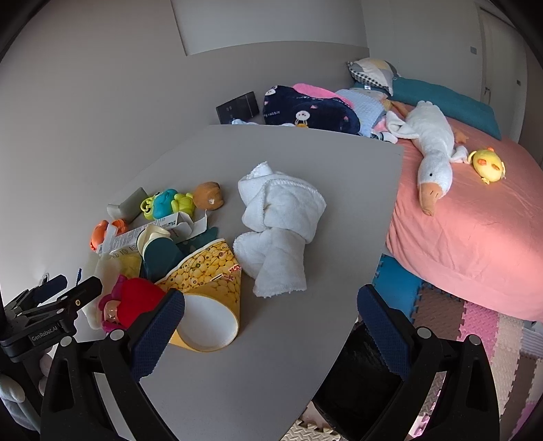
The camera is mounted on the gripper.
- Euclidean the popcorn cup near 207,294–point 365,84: 186 centimeters
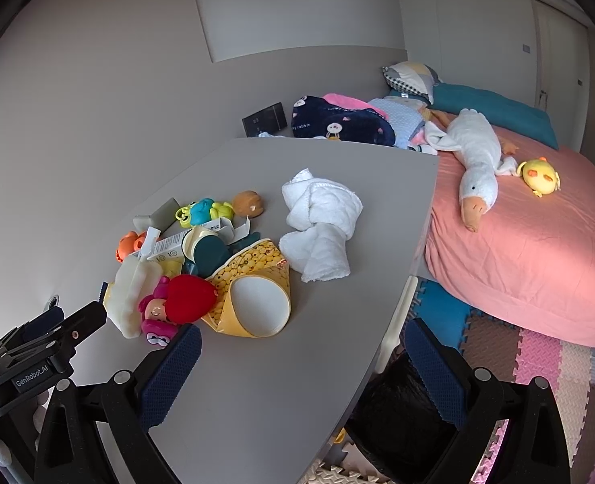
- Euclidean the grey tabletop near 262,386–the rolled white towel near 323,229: 14 centimeters
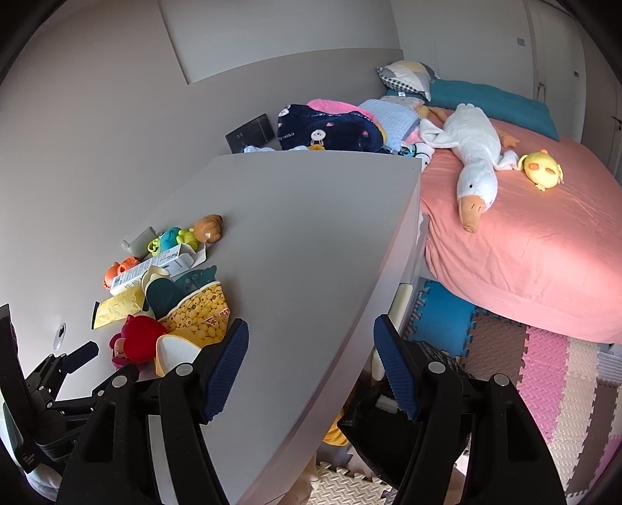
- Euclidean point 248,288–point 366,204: 16 centimeters
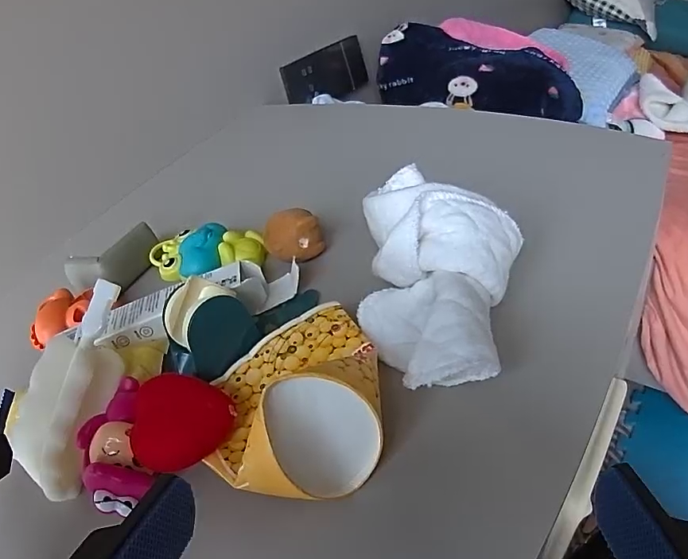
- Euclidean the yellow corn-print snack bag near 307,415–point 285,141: 38 centimeters
